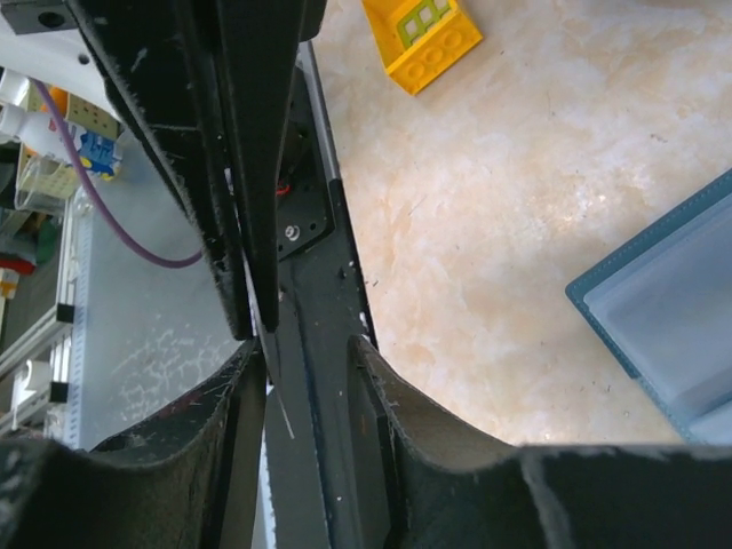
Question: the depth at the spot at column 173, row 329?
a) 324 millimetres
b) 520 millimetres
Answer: b) 520 millimetres

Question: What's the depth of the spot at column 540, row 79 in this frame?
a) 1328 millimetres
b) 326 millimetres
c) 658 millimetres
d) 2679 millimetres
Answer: b) 326 millimetres

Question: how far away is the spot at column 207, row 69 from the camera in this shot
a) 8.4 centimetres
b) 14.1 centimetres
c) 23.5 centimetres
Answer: a) 8.4 centimetres

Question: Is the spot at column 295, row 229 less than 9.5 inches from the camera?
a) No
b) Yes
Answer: a) No

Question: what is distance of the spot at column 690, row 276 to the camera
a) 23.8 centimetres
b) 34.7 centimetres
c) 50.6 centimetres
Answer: a) 23.8 centimetres

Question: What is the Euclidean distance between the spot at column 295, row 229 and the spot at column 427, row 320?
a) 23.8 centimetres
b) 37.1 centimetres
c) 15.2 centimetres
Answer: c) 15.2 centimetres

